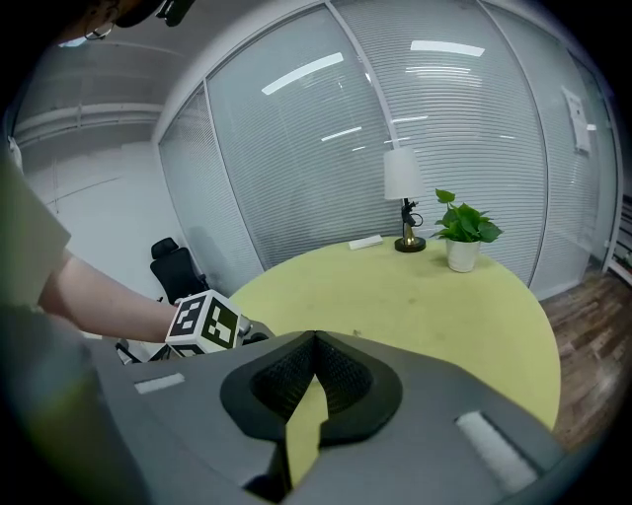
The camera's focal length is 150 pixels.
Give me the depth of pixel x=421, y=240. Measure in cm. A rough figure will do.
53
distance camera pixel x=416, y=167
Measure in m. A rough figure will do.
0.41
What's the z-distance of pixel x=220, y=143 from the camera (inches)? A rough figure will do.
33
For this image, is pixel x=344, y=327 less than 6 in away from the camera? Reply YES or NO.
NO.
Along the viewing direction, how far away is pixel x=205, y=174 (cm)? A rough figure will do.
99
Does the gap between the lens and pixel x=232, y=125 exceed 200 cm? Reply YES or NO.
NO.
